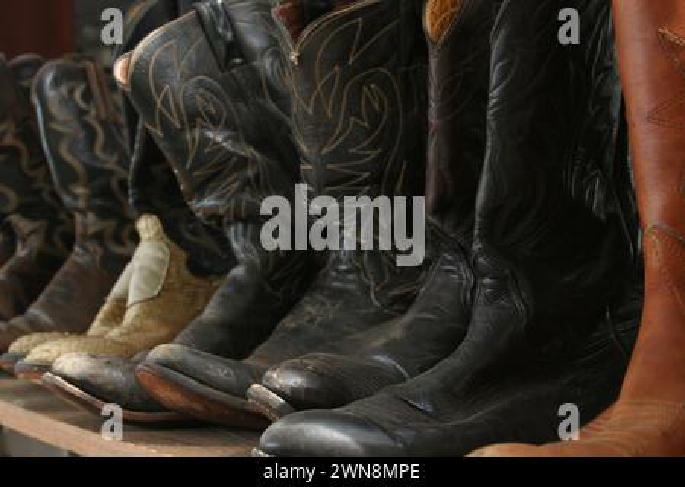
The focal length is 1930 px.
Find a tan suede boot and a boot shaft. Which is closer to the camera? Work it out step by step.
Tan suede boot: pixel (143, 306), depth ~ 184.1 cm
Boot shaft: pixel (87, 155), depth ~ 205.3 cm
Comparison: 184.1 < 205.3
Closer: tan suede boot
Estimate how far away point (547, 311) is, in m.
1.41
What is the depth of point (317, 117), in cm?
158.9
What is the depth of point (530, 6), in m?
1.39
